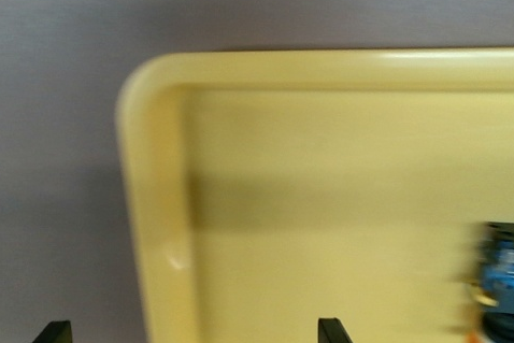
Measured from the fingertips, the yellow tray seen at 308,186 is 4.4 inches away.
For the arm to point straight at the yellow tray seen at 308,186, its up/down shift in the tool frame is 1.7 inches up.
